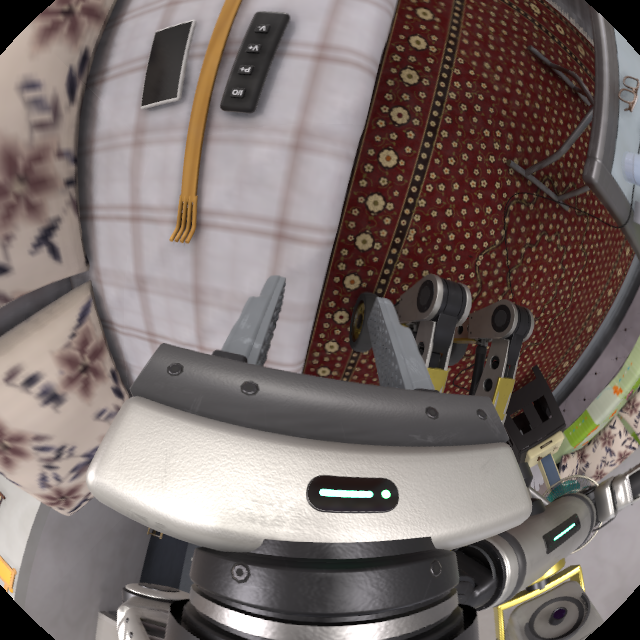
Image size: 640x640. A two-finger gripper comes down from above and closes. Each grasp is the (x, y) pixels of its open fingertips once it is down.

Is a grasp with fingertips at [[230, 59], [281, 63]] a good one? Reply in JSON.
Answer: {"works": true}

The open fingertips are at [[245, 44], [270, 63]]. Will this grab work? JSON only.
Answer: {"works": false, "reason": "too_narrow"}

